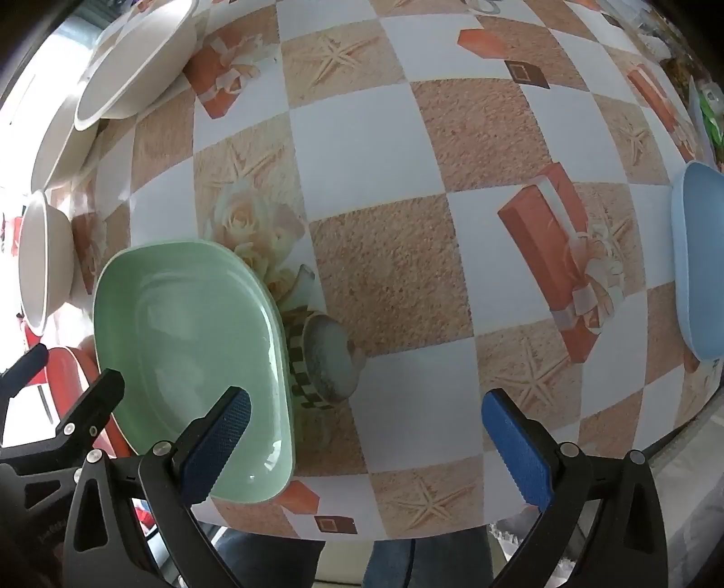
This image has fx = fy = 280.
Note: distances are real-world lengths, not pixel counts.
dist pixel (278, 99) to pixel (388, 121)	3 inches
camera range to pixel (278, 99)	6 inches
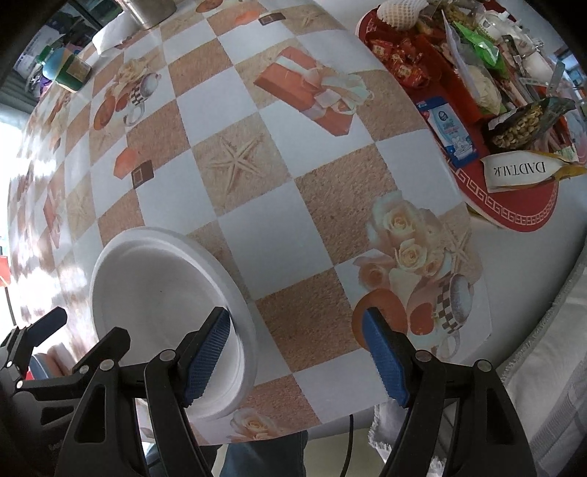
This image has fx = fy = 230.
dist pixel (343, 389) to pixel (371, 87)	11 inches
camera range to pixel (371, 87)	6 inches
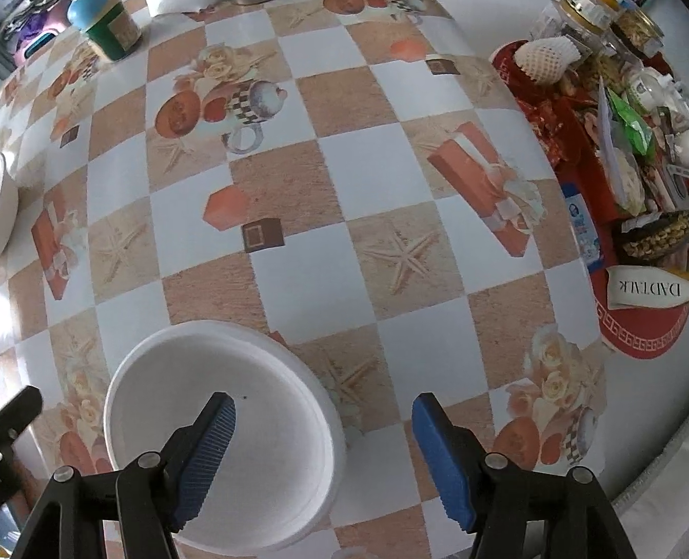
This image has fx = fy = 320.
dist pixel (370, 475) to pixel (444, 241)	6 inches
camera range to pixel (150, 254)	7 inches
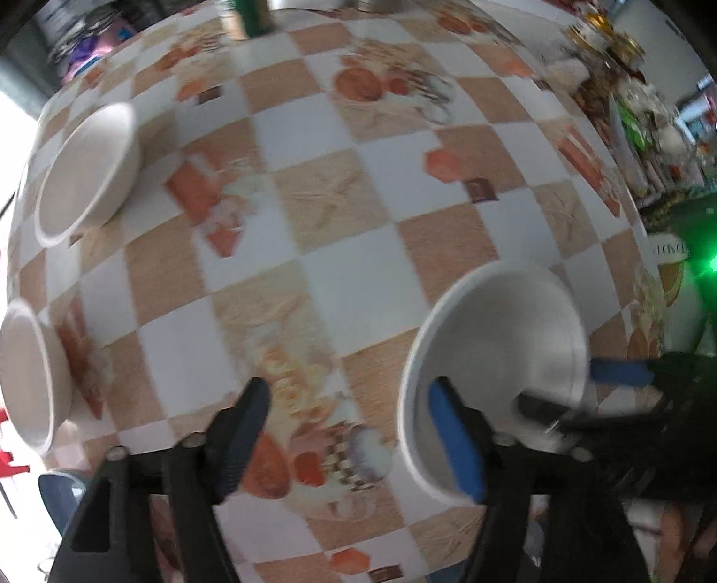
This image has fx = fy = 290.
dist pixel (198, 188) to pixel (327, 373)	6 inches
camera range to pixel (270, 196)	7 inches
